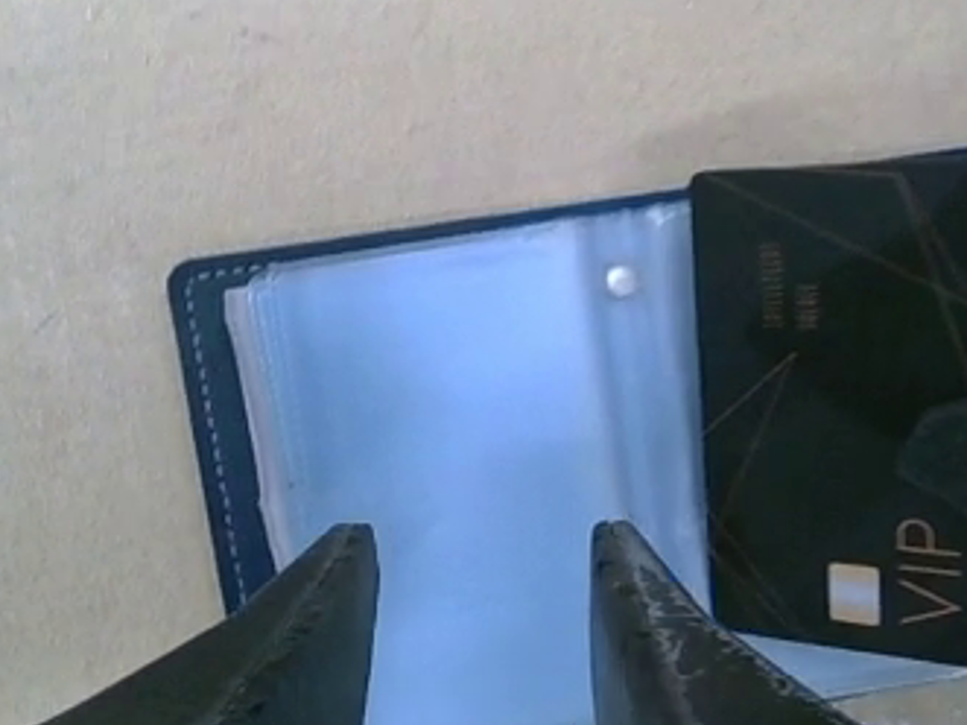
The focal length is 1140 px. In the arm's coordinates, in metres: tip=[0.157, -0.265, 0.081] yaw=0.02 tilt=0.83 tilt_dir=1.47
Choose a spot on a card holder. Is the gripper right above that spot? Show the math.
Card holder: pixel (474, 390)
Going straight down, the gripper lands at: (451, 490)
Error right in the picture ≈ 0.003 m
Error up in the picture ≈ 0.018 m
Picture right, in the arm's axes = (cos(yaw), sin(yaw)) = (cos(0.02), sin(0.02)) = (1.000, 0.020)
Picture up, in the arm's axes = (-sin(yaw), cos(yaw)) = (-0.020, 1.000)
Move = error right * picture right + error up * picture up = 0.003 * (1.000, 0.020) + 0.018 * (-0.020, 1.000) = (0.003, 0.018) m
Goal = tip + move = (0.157, -0.265) + (0.003, 0.018) = (0.160, -0.247) m
Distance to move = sqrt(0.003^2 + 0.018^2) = 0.018 m
Lined up (within 0.02 m)? 0.018 < 0.02, so yes
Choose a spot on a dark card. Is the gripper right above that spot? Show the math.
Dark card: pixel (857, 287)
Going straight down, the gripper lands at: (451, 490)
Error right in the picture ≈ 0.067 m
Error up in the picture ≈ 0.036 m
Picture right, in the arm's axes = (cos(yaw), sin(yaw)) = (cos(0.02), sin(0.02)) = (1.000, 0.020)
Picture up, in the arm's axes = (-sin(yaw), cos(yaw)) = (-0.020, 1.000)
Move = error right * picture right + error up * picture up = 0.067 * (1.000, 0.020) + 0.036 * (-0.020, 1.000) = (0.066, 0.037) m
Goal = tip + move = (0.157, -0.265) + (0.066, 0.037) = (0.223, -0.228) m
Distance to move = sqrt(0.066^2 + 0.037^2) = 0.076 m
Lined up (within 0.02 m)? 0.076 >= 0.02, so no
